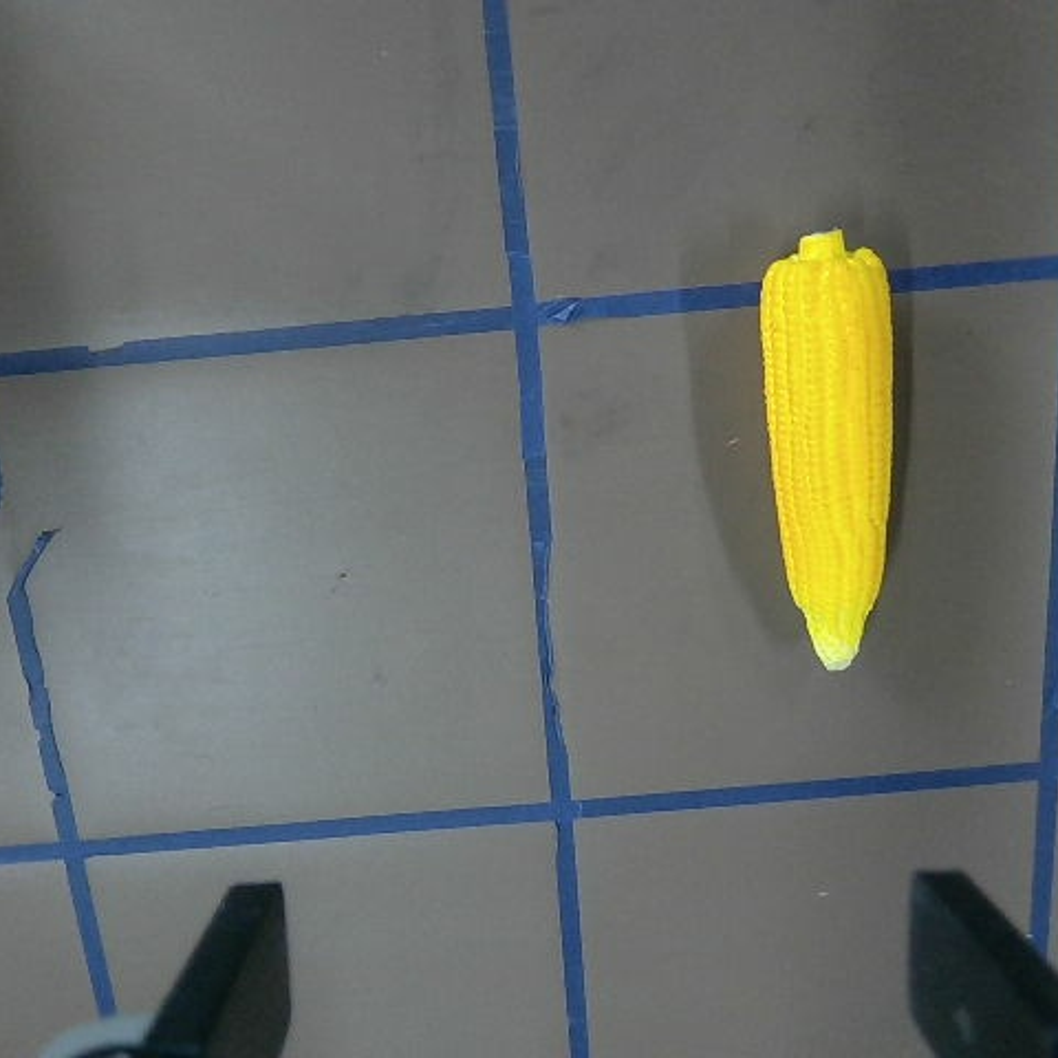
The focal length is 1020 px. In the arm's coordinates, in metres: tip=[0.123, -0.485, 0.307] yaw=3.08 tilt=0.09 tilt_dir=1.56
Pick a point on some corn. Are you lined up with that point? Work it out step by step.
Corn: at (827, 336)
Where the gripper would land: (543, 530)
Error right in the image ≈ 0.111 m
Error up in the image ≈ 0.084 m
Image right, in the arm's axes = (cos(yaw), sin(yaw)) = (cos(3.08), sin(3.08)) = (-0.998, 0.062)
Image up, in the arm's axes = (-sin(yaw), cos(yaw)) = (-0.062, -0.998)
Move = error right · image right + error up · image up = 0.111 · (-0.998, 0.062) + 0.084 · (-0.062, -0.998) = (-0.116, -0.077) m
New position = tip + move = (0.123, -0.485) + (-0.116, -0.077) = (0.007, -0.562) m
Distance to move = √((-0.116)² + (-0.077)²) = 0.139 m
Lined up (within 0.02 m)? 0.139 ≥ 0.02, so no
